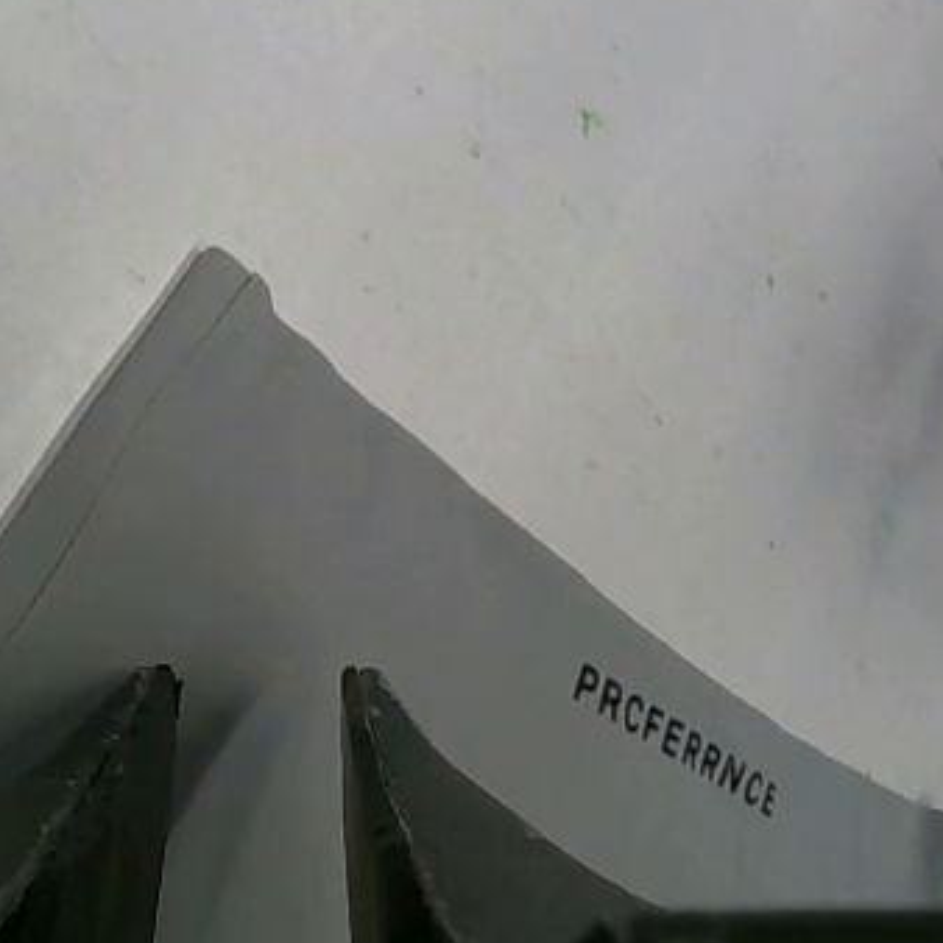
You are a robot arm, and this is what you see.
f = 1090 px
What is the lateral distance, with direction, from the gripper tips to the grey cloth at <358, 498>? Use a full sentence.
The left/right displacement of the grey cloth at <358, 498> relative to the tool tip is 1.5 cm to the right.

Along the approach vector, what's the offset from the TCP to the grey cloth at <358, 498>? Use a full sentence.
Along the gripper's pointing direction, the grey cloth at <358, 498> lies ahead of the fingertips by 3.6 cm.

